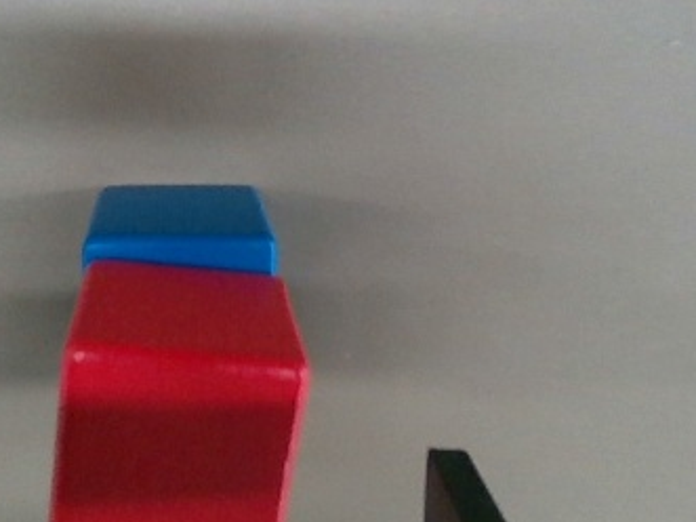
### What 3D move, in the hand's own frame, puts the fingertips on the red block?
Left by 0 cm; up by 1 cm; forward by 0 cm.

